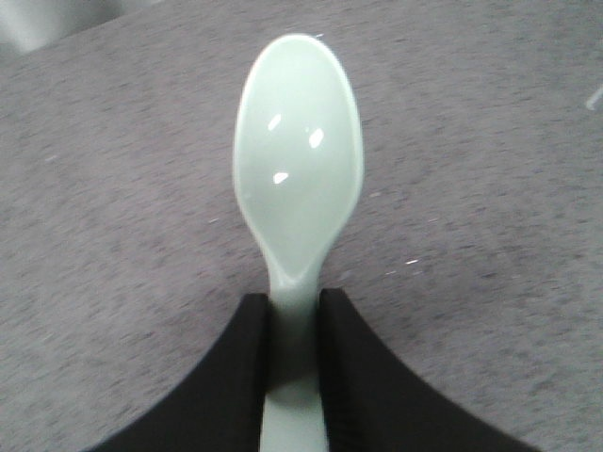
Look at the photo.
If I'm looking through this camera, how far away is the surface at x=502, y=114, in centimetres? Answer in JSON.
Answer: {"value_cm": 35.5}
depth from camera for the surface at x=312, y=298
Report lengths in centimetres. Answer in JSON.
Answer: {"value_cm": 11.8}
Camera-wise, the surface at x=103, y=176 or the surface at x=349, y=344, which is closer? Answer in JSON.
Answer: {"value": "surface at x=349, y=344"}
